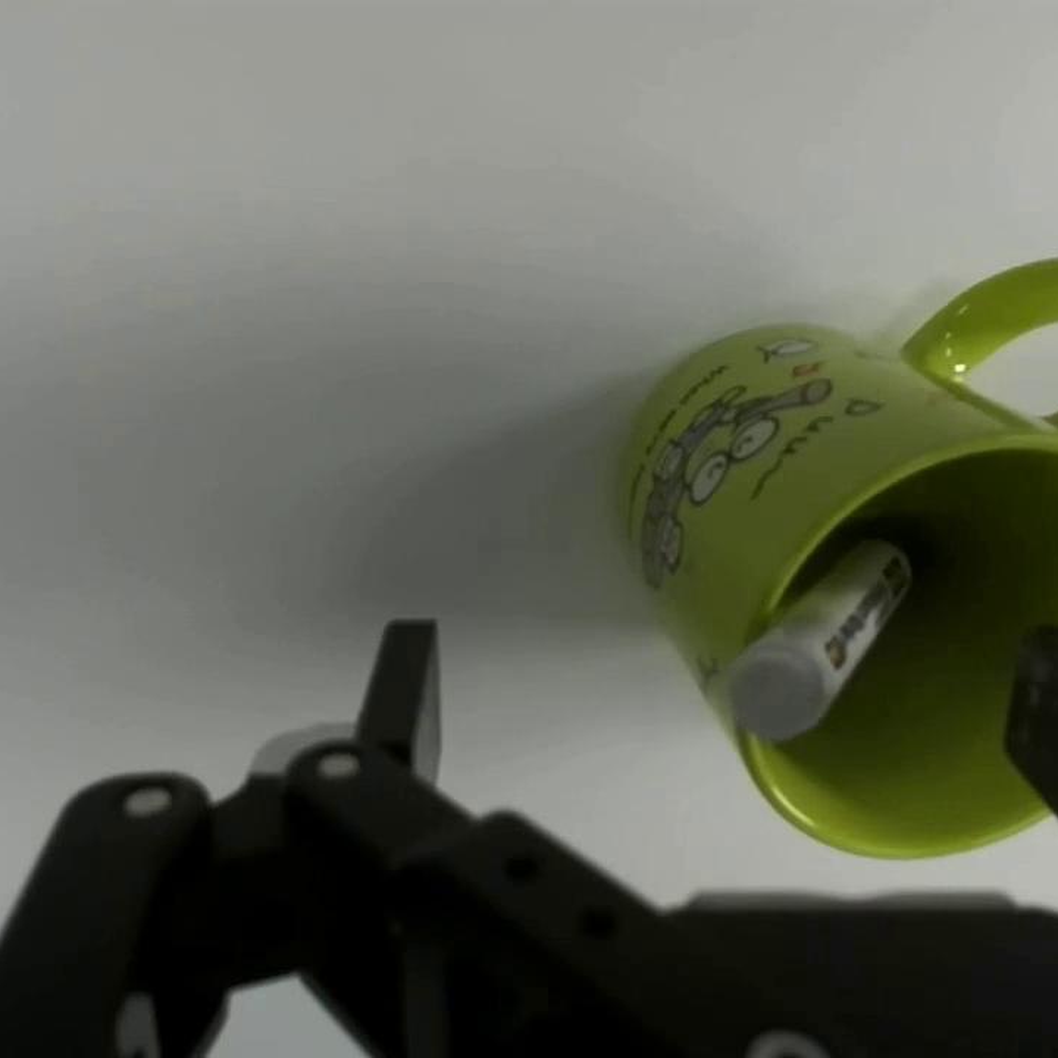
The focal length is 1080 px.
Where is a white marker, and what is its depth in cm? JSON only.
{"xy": [789, 673], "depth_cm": 15.8}
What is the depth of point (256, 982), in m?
0.12
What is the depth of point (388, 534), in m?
0.26
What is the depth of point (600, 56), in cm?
22.6
